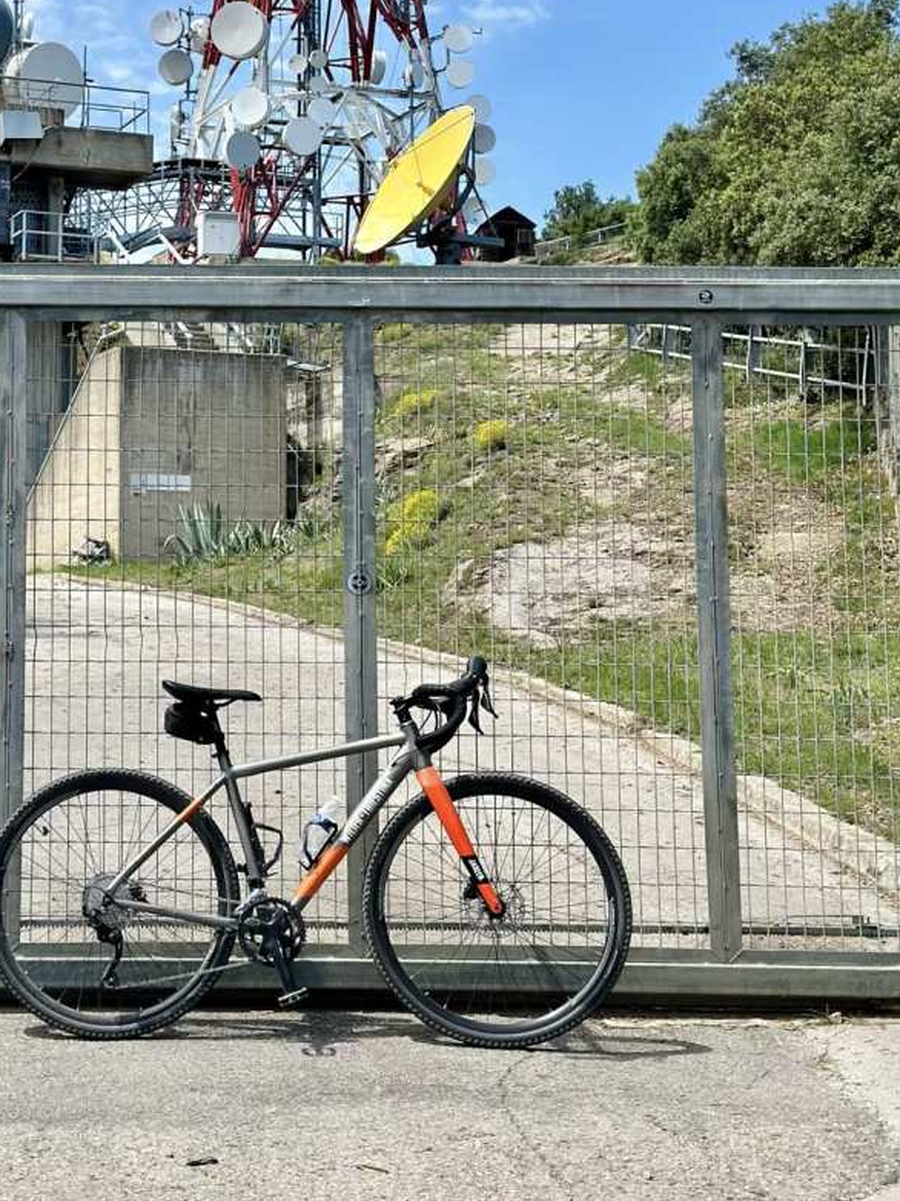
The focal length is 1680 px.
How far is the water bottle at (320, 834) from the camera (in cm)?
532.8
